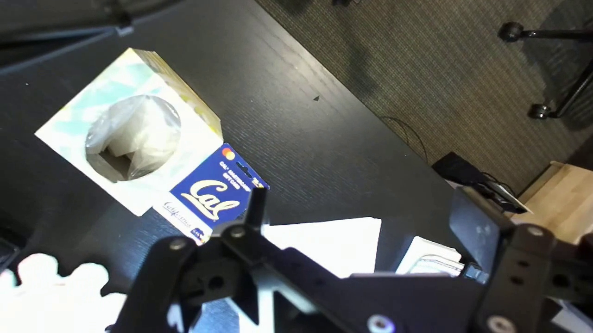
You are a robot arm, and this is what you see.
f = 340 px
- estimated depth of pixel (63, 88): 0.398 m
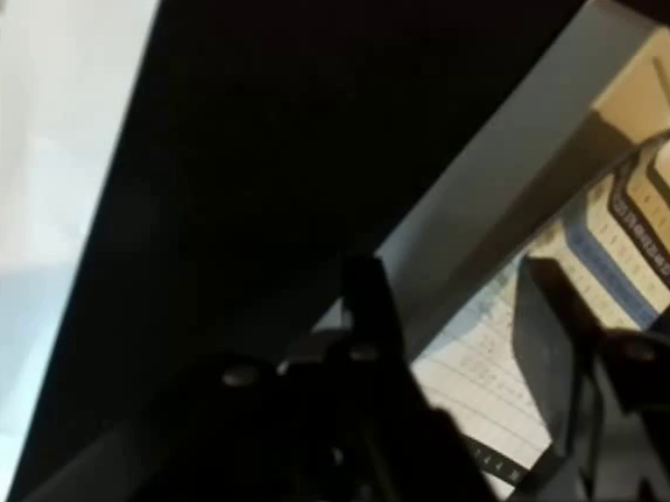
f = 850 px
- estimated depth of pixel (400, 240): 0.179 m
